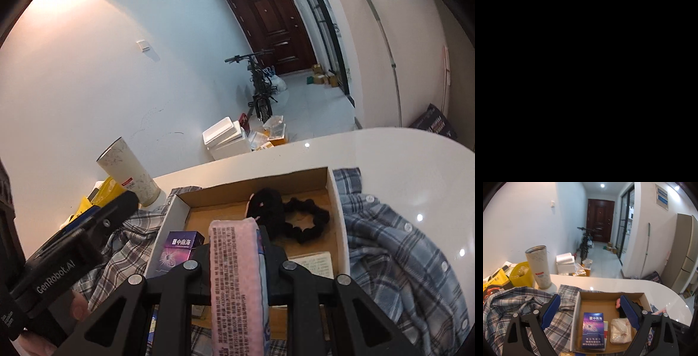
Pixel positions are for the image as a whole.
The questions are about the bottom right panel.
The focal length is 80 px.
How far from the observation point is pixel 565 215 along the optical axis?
4.029 ft

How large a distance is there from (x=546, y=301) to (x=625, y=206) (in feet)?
9.151

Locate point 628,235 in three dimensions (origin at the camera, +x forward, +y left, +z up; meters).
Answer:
(2.215, -1.182, 1.162)

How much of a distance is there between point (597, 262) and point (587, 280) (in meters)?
1.777

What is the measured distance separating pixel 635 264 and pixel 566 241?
1.434m

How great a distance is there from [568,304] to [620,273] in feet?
5.660

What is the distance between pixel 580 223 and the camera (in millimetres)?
2381

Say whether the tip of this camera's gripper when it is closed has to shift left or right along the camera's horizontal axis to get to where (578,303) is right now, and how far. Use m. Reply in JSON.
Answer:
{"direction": "left", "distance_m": 0.036}

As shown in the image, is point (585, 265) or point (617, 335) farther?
point (585, 265)

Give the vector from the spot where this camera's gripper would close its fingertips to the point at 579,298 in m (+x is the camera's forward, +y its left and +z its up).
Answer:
(0.117, 0.034, -0.046)

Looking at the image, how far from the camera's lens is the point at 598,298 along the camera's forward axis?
0.267m

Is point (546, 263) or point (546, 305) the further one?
point (546, 263)

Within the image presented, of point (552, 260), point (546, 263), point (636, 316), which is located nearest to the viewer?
point (636, 316)

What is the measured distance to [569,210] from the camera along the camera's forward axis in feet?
4.293

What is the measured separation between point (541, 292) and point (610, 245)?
10.587ft

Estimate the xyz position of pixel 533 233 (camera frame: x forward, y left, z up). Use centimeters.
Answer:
(62.0, 57.8, 39.3)

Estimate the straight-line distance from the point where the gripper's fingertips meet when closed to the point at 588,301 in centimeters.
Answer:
15.0

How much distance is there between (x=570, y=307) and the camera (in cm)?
24.2

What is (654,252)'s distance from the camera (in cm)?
116.0

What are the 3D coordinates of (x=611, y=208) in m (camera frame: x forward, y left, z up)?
(2.796, -0.933, 2.902)

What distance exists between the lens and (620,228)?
234.5 cm

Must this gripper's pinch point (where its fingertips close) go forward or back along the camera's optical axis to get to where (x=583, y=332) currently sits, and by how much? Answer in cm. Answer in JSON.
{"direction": "forward", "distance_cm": 1.9}

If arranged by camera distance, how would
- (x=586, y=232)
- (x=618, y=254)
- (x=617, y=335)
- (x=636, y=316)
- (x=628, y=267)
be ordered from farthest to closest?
(x=618, y=254)
(x=586, y=232)
(x=628, y=267)
(x=617, y=335)
(x=636, y=316)

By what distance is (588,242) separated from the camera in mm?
2579

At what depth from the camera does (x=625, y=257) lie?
5.226ft

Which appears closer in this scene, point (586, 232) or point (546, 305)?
point (546, 305)

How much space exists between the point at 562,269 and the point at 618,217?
2694 millimetres
